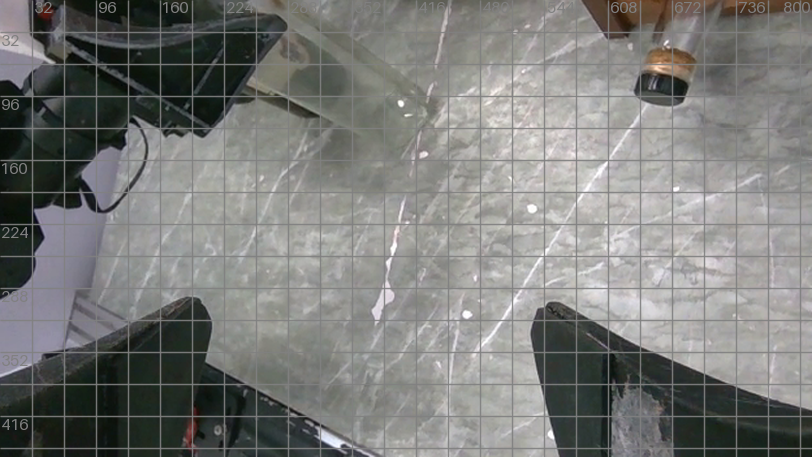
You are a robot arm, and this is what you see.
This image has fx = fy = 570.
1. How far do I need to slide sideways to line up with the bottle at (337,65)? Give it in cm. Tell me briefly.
3.6 cm left.
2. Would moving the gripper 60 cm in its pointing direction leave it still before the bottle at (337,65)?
No.
